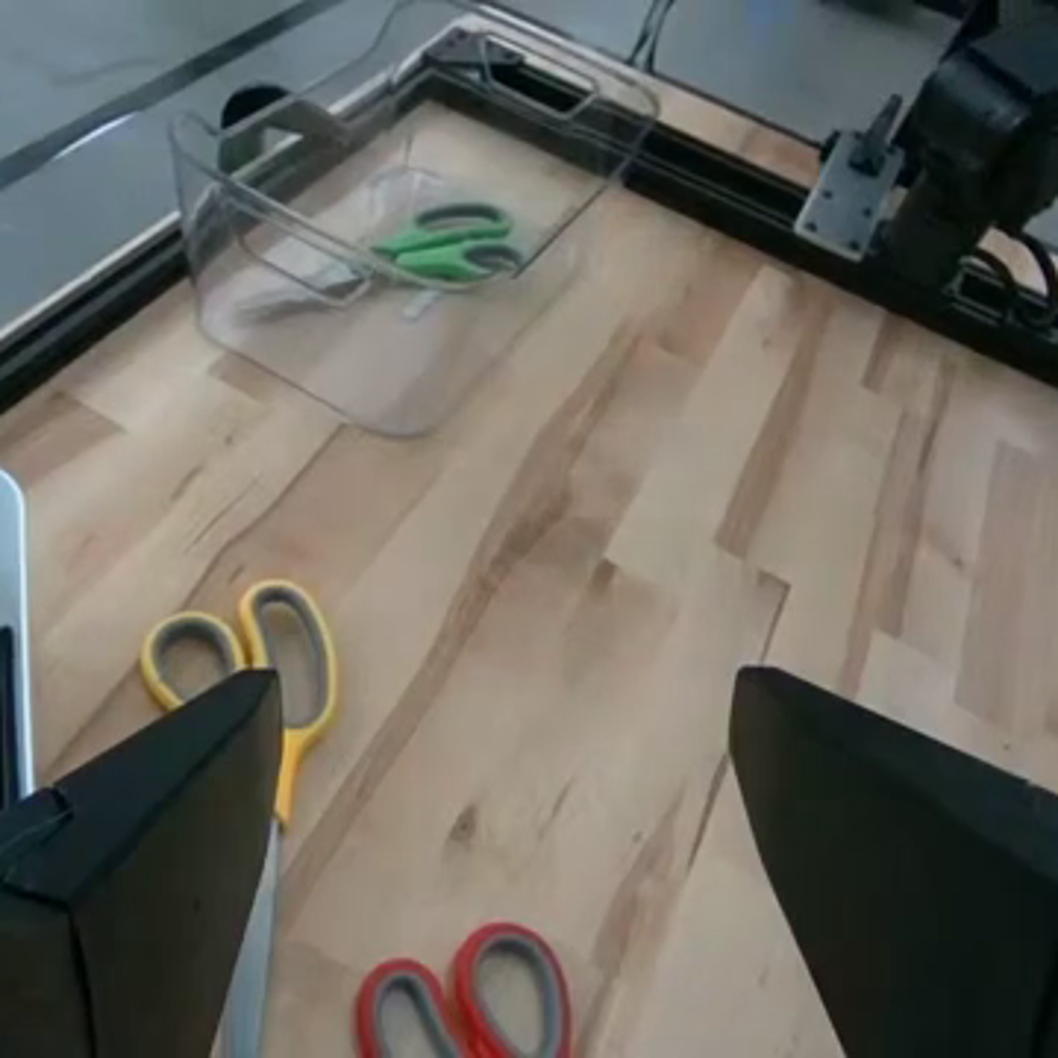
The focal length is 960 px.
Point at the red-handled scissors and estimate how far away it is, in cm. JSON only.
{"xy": [392, 974], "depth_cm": 32.0}
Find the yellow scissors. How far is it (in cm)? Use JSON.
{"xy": [233, 648], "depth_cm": 38.1}
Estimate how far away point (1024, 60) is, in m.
0.535
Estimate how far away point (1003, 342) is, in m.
0.622
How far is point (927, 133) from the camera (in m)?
0.574
